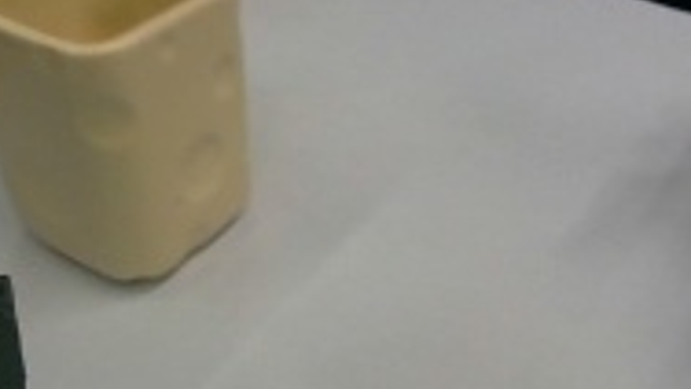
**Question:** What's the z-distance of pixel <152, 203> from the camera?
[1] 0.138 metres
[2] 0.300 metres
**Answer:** [2] 0.300 metres

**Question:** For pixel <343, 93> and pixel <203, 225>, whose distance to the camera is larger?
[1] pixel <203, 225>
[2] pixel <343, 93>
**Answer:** [2] pixel <343, 93>

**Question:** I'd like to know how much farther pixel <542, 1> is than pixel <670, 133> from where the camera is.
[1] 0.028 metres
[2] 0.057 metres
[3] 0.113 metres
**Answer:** [3] 0.113 metres

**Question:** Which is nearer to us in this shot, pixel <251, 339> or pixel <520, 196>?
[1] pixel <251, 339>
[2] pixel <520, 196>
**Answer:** [1] pixel <251, 339>

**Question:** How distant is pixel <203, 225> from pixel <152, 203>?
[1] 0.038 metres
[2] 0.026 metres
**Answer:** [1] 0.038 metres

